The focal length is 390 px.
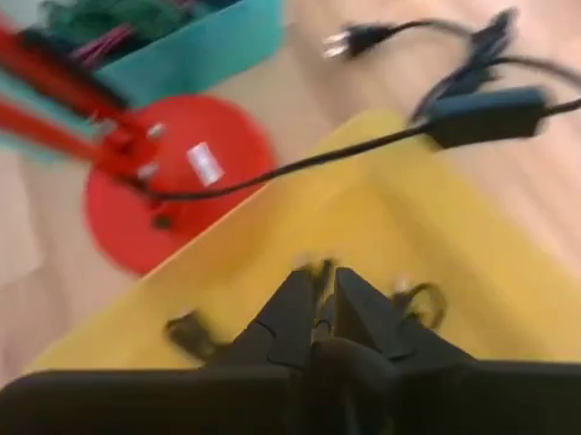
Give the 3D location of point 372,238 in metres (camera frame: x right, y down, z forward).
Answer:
(0.055, 0.014, 0.264)

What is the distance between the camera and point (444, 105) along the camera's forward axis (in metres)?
0.200

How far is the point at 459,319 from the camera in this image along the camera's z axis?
0.780 feet

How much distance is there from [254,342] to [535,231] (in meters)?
0.247

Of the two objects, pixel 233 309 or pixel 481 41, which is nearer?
pixel 233 309

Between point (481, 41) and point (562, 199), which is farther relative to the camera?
point (481, 41)

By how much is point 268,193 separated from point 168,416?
0.789 ft

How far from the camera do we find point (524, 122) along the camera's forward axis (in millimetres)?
202

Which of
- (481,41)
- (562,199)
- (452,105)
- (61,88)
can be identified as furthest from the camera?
(481,41)

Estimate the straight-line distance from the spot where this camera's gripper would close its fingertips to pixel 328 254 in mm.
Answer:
156

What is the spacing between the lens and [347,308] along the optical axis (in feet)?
0.269

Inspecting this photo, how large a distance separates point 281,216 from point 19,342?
0.206 meters

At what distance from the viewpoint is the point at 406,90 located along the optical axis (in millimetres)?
302

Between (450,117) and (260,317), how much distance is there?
16.7 cm

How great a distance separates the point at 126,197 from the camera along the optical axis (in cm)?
27.3

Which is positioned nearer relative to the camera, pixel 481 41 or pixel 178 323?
pixel 178 323

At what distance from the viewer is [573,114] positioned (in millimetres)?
276

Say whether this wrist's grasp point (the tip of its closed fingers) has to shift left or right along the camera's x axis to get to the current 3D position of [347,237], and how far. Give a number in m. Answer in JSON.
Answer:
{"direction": "right", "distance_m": 0.031}

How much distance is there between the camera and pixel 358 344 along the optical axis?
0.249ft

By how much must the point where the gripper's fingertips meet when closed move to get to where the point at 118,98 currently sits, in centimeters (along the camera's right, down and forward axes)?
(-9.3, -7.8, 8.2)

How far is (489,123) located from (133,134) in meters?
0.191

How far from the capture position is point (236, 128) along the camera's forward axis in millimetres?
282

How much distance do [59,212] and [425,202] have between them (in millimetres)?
279

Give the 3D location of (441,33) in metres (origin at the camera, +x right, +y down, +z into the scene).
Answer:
(0.121, -0.148, 0.316)

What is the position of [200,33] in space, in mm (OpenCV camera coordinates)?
(-64, -131, 277)

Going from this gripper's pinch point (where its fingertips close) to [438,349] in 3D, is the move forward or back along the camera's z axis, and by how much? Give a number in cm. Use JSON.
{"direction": "back", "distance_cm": 4.5}

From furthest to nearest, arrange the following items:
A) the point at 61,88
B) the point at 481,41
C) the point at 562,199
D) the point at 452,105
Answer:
the point at 481,41 > the point at 562,199 > the point at 452,105 > the point at 61,88
